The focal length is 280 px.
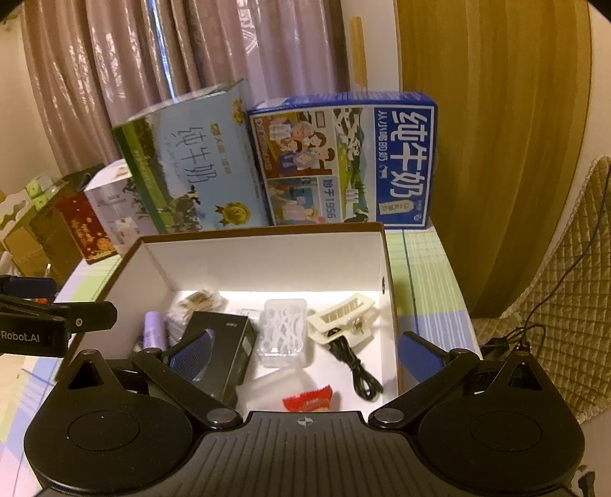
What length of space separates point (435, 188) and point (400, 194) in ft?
0.49

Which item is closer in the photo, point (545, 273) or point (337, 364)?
point (337, 364)

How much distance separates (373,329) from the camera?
349mm

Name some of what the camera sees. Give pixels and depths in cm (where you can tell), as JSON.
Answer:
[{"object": "red foil sachet", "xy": [309, 401], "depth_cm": 26.3}, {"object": "coiled black cable", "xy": [355, 367]}, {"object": "open white-walled cardboard box", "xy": [267, 260], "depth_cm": 37.1}, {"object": "cream-coloured clip", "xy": [344, 317], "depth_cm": 32.6}, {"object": "clear plastic case", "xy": [284, 332]}]

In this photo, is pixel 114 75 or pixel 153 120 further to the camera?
pixel 114 75

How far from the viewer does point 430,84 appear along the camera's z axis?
0.39m

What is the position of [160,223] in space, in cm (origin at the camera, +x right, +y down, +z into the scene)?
(-26.4, -7.5, 47.2)

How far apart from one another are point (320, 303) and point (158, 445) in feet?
1.16

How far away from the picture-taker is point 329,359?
0.33 metres

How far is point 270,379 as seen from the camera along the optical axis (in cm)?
30.1

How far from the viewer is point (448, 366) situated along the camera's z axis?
0.08 meters

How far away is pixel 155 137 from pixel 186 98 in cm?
7.4

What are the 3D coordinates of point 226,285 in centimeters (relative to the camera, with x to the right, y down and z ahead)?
(-11.7, 3.0, 41.6)

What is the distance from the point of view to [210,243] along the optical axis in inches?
14.26

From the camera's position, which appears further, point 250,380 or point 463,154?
point 463,154

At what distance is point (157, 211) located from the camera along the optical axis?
1.484 feet

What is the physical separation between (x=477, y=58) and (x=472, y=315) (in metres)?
0.76

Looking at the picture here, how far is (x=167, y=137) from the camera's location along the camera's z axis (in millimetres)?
357
